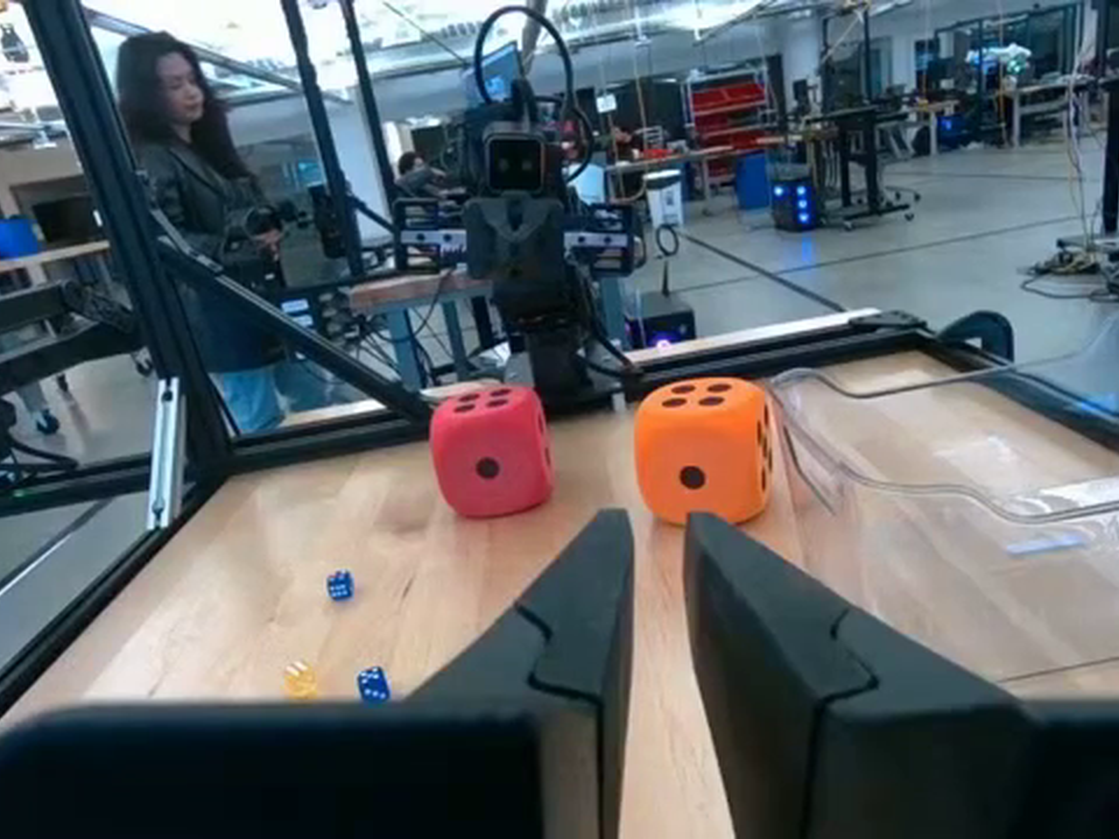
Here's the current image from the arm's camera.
### Quick check: the red die at (490, 450) wider than 20 centimetres?
Nope

### Kindly provide the distance between the red die at (490, 450) and the blue die at (341, 581). No need to be exact. Don't use digits.
Fourteen centimetres

